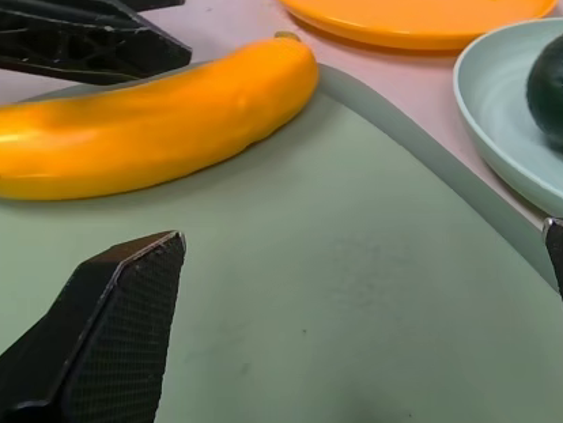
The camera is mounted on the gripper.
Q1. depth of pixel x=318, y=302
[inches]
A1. 6.9 inches

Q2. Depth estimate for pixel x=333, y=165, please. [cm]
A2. 22.7 centimetres

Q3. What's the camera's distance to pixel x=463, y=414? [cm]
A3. 14.5 centimetres

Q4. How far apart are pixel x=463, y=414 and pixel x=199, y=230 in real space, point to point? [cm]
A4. 10.9 centimetres

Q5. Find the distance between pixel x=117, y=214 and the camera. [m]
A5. 0.206 metres

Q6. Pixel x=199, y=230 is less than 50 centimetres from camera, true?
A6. yes

